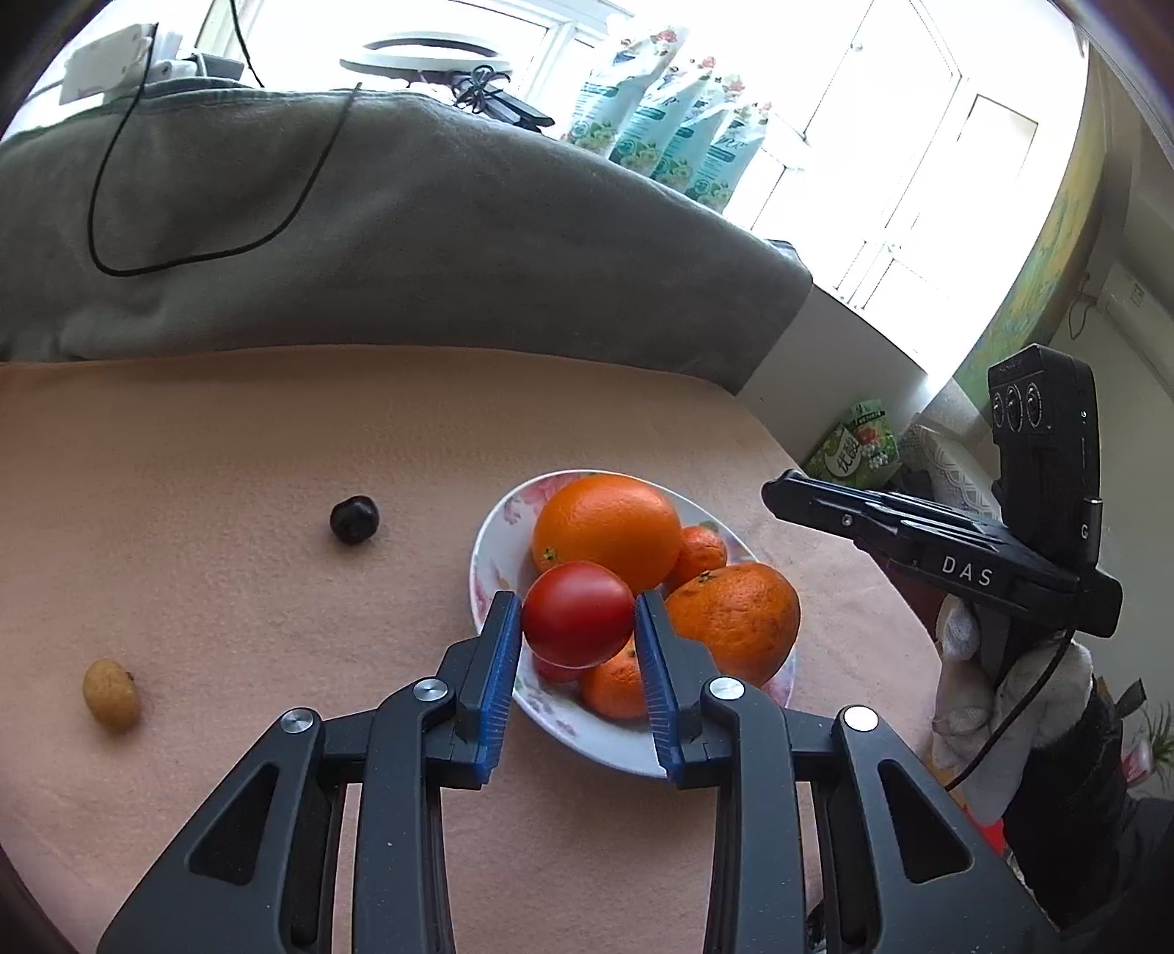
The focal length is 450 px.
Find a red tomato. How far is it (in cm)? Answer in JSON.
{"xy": [579, 613], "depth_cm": 11.7}
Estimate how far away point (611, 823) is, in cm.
15.0
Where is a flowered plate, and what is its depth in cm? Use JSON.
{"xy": [489, 535], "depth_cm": 20.7}
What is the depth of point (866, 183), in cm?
119.7
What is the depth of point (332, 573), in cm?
18.8
